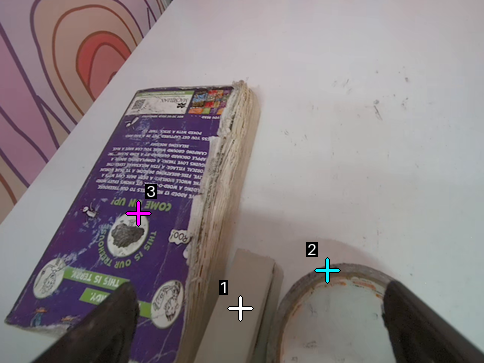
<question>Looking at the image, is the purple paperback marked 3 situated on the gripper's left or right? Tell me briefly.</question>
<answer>The answer is left.</answer>
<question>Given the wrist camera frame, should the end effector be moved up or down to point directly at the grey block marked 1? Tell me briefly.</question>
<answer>That's a move down.</answer>
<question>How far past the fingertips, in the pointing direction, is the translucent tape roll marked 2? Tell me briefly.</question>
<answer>Still 4.2 cm.</answer>
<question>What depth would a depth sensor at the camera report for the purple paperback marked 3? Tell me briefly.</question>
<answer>That's 18.0 cm.</answer>
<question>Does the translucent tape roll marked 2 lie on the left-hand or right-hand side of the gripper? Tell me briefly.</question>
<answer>My answer: right.</answer>
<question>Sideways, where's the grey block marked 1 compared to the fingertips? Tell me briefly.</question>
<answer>Probably 0.9 cm left.</answer>
